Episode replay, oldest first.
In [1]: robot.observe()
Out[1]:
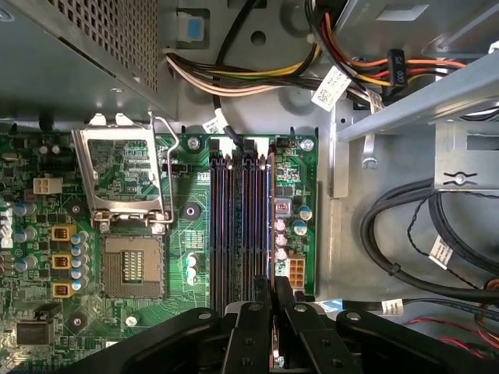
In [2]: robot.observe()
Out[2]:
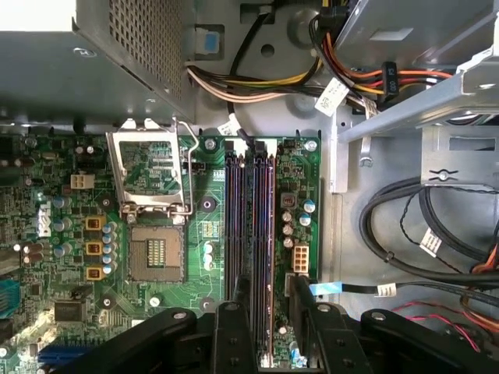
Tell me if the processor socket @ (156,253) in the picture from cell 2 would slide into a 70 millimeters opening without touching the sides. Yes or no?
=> Yes
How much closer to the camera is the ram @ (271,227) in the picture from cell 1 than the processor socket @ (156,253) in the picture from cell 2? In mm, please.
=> 37 millimeters
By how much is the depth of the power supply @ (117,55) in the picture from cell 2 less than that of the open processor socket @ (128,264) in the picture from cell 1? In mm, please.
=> 97 millimeters
